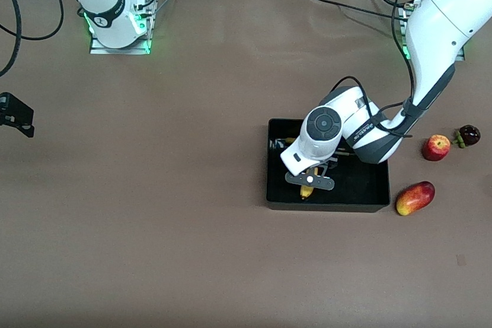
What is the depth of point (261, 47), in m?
1.256
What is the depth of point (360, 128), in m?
0.800
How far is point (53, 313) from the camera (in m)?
1.001
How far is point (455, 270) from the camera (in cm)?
103.7
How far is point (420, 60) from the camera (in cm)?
70.4
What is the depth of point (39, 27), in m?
1.296
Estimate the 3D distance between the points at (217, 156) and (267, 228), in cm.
26.3
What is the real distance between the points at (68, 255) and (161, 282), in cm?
26.9
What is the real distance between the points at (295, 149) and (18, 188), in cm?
81.4
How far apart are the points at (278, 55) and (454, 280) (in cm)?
84.6
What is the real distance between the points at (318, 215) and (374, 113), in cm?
37.6
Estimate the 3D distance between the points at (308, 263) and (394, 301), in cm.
24.3
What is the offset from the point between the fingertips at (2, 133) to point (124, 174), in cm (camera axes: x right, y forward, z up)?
4.0, 44.8, -5.9
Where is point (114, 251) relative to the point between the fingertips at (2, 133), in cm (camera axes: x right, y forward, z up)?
4.0, 37.3, -26.9
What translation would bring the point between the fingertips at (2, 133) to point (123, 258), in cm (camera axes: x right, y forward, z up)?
6.6, 36.8, -28.9
